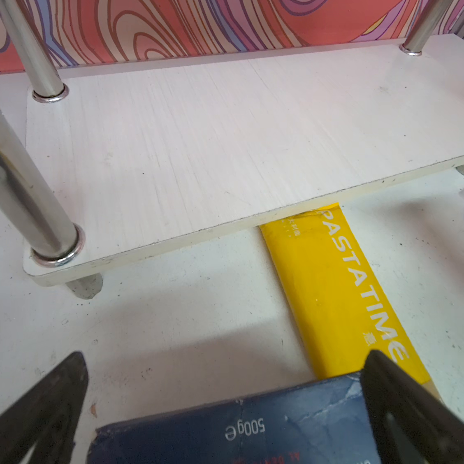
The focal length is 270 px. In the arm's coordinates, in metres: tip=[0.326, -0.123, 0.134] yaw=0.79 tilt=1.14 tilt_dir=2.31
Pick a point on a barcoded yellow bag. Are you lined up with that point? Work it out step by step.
Barcoded yellow bag: at (348, 322)
Spot straight below the gripper: (201, 407)
Gap right in the image ≈ 0.105 m
Gap up in the image ≈ 0.046 m
Image right, in the arm's axes = (cos(yaw), sin(yaw)) = (cos(0.79), sin(0.79)) = (0.704, 0.710)
Image up, in the arm's axes = (-sin(yaw), cos(yaw)) = (-0.710, 0.704)
Move = gap right × image right + gap up × image up = 0.105 × (0.704, 0.710) + 0.046 × (-0.710, 0.704) = (0.041, 0.107) m
Target = tip + move = (0.326, -0.123) + (0.041, 0.107) = (0.367, -0.016) m
Length of the move = √(0.041² + 0.107²) = 0.115 m
Lined up (within 0.02 m)? 0.115 ≥ 0.02, so no
